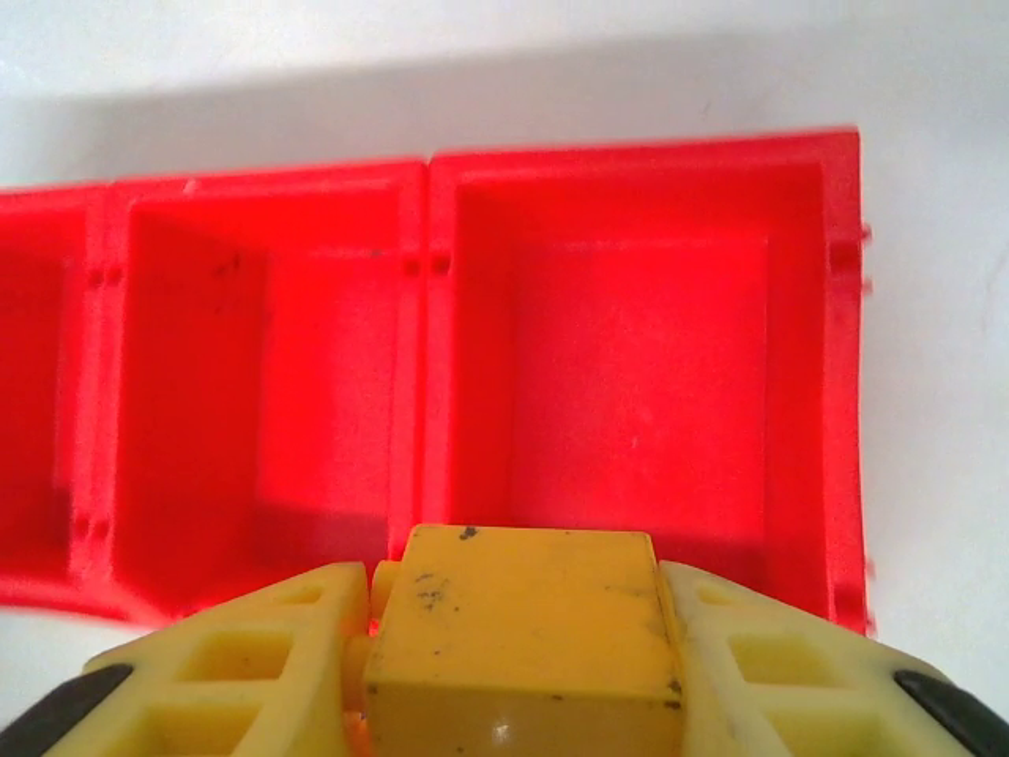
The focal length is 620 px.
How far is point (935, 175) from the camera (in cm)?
22.8
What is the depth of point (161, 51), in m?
0.313
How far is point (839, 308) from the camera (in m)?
0.164
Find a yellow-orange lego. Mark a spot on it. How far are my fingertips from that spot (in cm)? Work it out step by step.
Where the fingertips would meet: at (510, 600), depth ≈ 9.4 cm
Yellow-orange lego: at (517, 639), depth ≈ 7.2 cm
Forward = object depth - fingertip depth = 7.2 - 9.4 = -2.2 cm
Right of the fingertips ≈ 0.1 cm
Down from the fingertips ≈ -0.3 cm
Distance = √(forward² + right² + down²) = √((-2.2)² + 0.1² + (-0.3)²) = 2.2 cm
